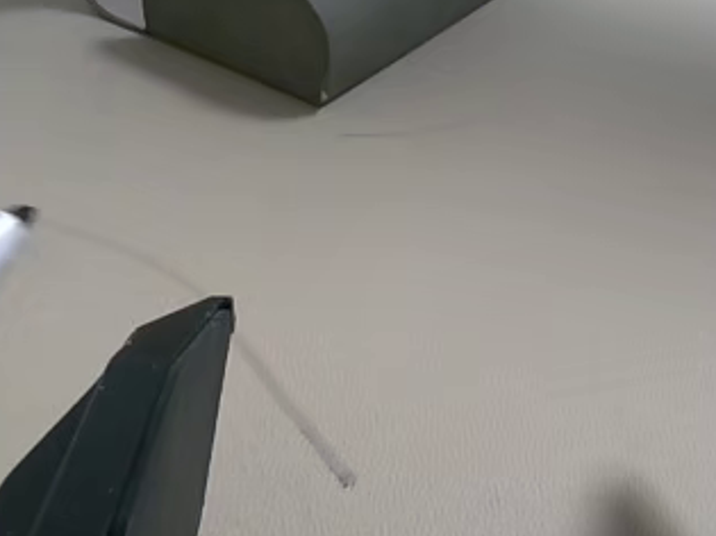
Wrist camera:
Please compute the straight-line distance between point x=653, y=498 and point x=376, y=464. Answer in centimeters. Leave out the unit.
Answer:
4.3
Along the viewing direction, how far away is point x=198, y=466? Answer in centimeters. Leave out the unit.
Answer:
11.3
Check if point x=39, y=87 is closer to camera than point x=385, y=462.
Answer:
no
